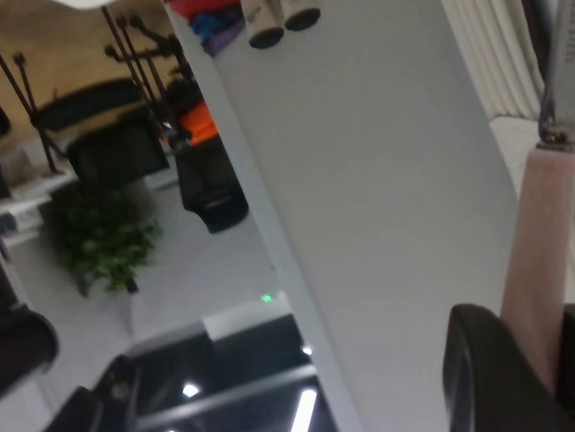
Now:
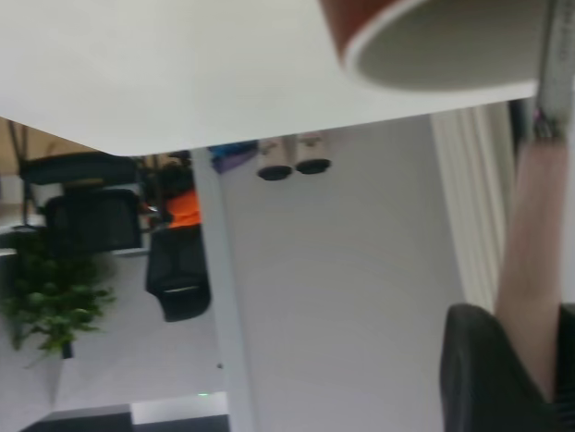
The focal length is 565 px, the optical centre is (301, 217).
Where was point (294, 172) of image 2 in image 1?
[286, 32]
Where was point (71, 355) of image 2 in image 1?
[136, 290]
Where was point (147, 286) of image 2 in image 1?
[184, 204]
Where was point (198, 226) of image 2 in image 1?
[217, 136]
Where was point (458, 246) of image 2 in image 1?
[467, 64]
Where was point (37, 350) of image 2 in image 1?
[104, 292]
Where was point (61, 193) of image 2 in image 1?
[79, 137]
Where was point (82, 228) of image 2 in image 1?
[108, 163]
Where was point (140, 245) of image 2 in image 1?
[167, 167]
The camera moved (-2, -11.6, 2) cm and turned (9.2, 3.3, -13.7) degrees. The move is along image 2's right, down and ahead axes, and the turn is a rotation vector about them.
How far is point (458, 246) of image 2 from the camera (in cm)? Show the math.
Match in image 1: (467, 64)
Lens distortion: small
With the camera's turn undone = (467, 64) rotated by (-9.2, -3.3, 13.7) degrees = (448, 197)
Shift in y = 197 − 246 = -49 px
Pixels from centre = 197 − 217 = -20 px
Depth = (focal length × move down − pixels from centre × move ahead) / shift = (565 × (-11.6) − (-20) × 2) / (-49) = (-6554 − (-40)) / (-49) = -6514 / (-49) = 132.9 cm
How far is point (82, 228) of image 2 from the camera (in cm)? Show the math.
Match in image 1: (108, 163)
Lens distortion: small
With the camera's turn undone = (108, 163) rotated by (-9.2, -3.3, 13.7) degrees = (81, 204)
Shift in y = 204 − 228 = -24 px
Pixels from centre = 204 − 217 = -13 px
Depth = (focal length × move down − pixels from centre × move ahead) / shift = (565 × (-11.6) − (-13) × 2) / (-24) = (-6554 − (-26)) / (-24) = -6528 / (-24) = 272.0 cm
